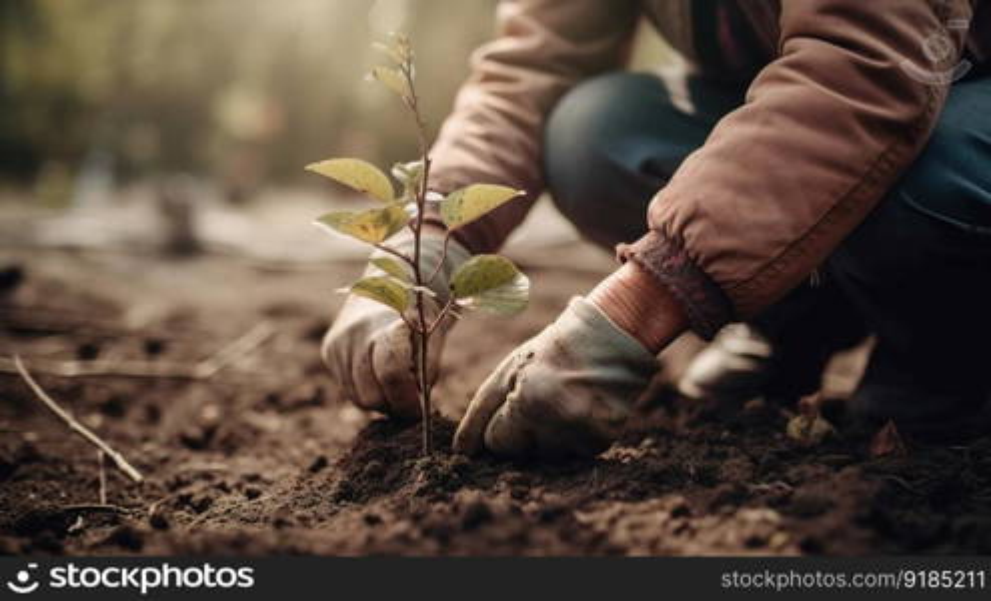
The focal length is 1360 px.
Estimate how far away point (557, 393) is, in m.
1.013
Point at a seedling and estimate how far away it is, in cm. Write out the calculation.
Location: (411, 215)
Edge pixels: (379, 47), (431, 451)
Apparent span = sqrt((431 - 379)^2 + (451 - 47)^2) = 407 px
Physical span: about 30.2 cm
Distance from the camera = focal length * physical span / apparent span = 1360 * 30.2 / 407 = 100.9 cm
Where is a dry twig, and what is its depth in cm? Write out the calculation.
Location: (77, 423)
Edge pixels: (15, 365), (141, 481)
Apparent span = sqrt((141 - 15)^2 + (481 - 365)^2) = 171 px
Physical span: about 15.6 cm
Distance from the camera = focal length * physical span / apparent span = 1360 * 15.6 / 171 = 124.1 cm
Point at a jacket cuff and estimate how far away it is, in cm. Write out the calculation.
Location: (681, 281)
Edge pixels: (637, 241), (725, 323)
Apparent span = sqrt((725 - 637)^2 + (323 - 241)^2) = 120 px
Physical span: about 9.1 cm
Distance from the camera = focal length * physical span / apparent span = 1360 * 9.1 / 120 = 103.1 cm
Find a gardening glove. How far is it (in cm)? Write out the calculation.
Location: (559, 391)
Edge pixels: (459, 451), (639, 343)
Apparent span = sqrt((639 - 459)^2 + (451 - 343)^2) = 210 px
Physical span: about 15.8 cm
Distance from the camera = focal length * physical span / apparent span = 1360 * 15.8 / 210 = 102.3 cm
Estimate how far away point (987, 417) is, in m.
1.174
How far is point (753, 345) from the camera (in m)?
1.380
